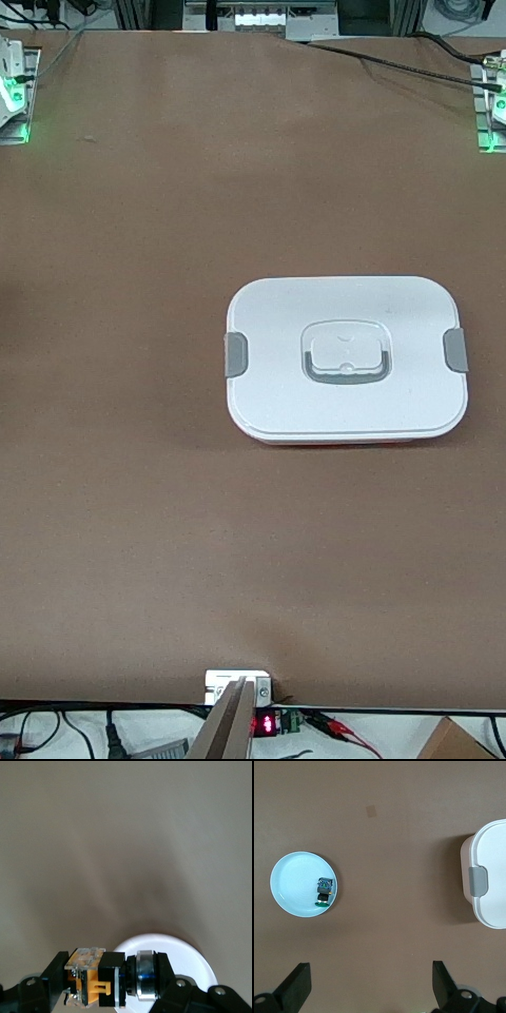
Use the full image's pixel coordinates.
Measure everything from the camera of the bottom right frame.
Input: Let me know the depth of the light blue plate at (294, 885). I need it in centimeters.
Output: 58.9 centimeters.
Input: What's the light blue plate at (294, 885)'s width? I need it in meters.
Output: 0.184 meters.
